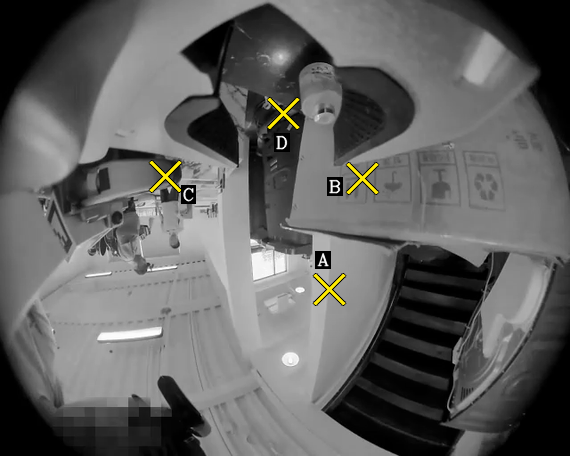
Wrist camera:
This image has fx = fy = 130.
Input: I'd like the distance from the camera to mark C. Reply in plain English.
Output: The camera is 9.3 centimetres from mark C.
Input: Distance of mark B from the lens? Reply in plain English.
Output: Estimated at 18.3 centimetres.
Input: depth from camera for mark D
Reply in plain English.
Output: That's 71.7 centimetres.
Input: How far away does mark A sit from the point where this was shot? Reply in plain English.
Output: About 54.1 centimetres from the camera.
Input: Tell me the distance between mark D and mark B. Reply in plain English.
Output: They're about 87.9 centimetres apart.
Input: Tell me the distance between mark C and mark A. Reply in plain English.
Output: About 61.9 centimetres, straight-line.
